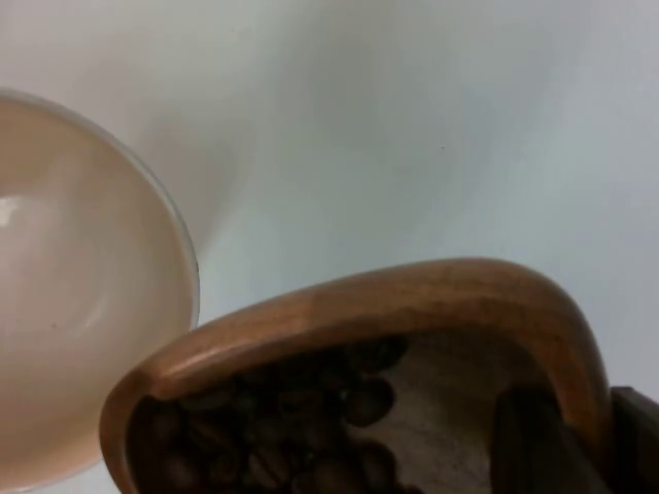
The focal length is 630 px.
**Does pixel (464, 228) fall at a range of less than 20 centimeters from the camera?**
no

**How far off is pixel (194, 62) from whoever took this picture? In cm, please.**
around 34.5 centimeters

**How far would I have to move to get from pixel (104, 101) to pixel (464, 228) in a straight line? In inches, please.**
around 8.3 inches

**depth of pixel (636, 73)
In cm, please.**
around 37.7 centimeters

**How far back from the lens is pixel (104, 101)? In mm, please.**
around 340 millimeters

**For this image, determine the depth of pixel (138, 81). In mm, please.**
around 342 millimeters

